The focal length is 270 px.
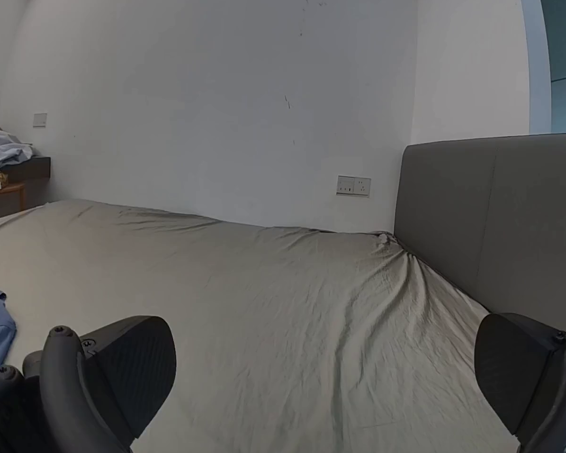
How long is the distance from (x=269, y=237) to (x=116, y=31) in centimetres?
156.9

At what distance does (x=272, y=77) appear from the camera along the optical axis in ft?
4.040

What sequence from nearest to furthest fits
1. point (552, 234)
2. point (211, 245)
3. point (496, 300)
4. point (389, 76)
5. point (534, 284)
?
point (552, 234) → point (534, 284) → point (496, 300) → point (211, 245) → point (389, 76)

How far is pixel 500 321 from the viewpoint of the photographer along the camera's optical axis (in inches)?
2.69

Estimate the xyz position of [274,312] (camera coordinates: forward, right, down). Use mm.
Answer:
(650, -25, 211)

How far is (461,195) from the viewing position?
726 millimetres

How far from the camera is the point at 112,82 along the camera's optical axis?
1.256m

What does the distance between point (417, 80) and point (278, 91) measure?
757 mm

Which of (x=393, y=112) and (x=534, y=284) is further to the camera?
(x=393, y=112)

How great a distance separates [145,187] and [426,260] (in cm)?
145.3

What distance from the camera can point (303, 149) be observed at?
131.8 centimetres

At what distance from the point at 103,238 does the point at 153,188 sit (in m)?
0.522

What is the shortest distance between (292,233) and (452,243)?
29.24 inches

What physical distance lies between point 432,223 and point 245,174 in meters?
0.922

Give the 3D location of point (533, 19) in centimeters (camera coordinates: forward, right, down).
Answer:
(37.3, 73.0, -60.1)

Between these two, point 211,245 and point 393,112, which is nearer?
point 211,245

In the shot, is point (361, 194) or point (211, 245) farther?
point (361, 194)

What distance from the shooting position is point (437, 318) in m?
0.602

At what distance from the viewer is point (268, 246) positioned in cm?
111.0

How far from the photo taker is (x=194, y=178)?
4.511ft

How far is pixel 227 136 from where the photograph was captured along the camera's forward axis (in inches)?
51.81

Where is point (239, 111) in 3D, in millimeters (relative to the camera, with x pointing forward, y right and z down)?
(1282, -238, -575)

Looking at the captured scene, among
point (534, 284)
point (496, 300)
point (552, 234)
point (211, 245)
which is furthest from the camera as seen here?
point (211, 245)
